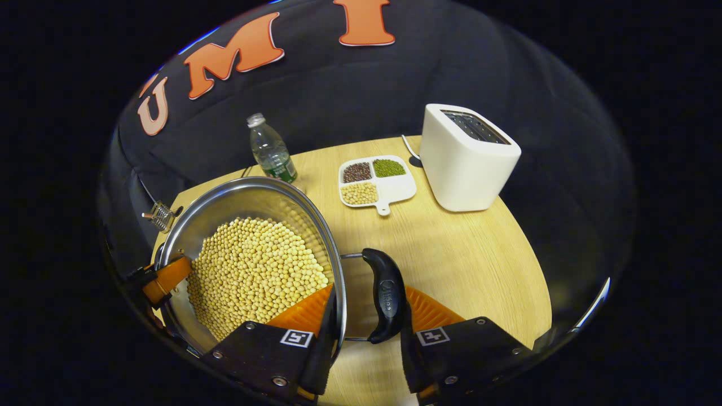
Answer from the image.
Input: Which one's nearer, pixel (282, 259) or pixel (419, 105)?
Output: pixel (282, 259)
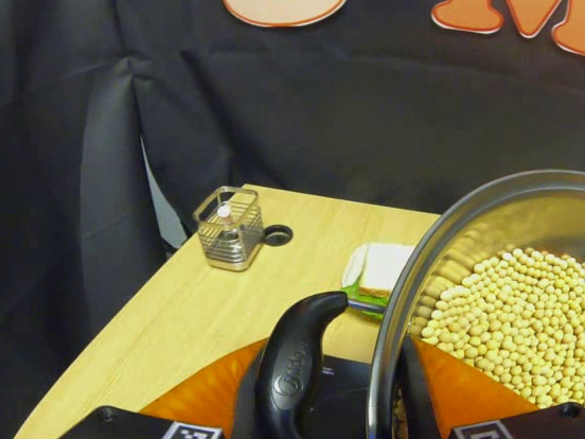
Input: Which one's nearer, pixel (71, 349) or the pot @ (557, 231)?
Output: pot @ (557, 231)
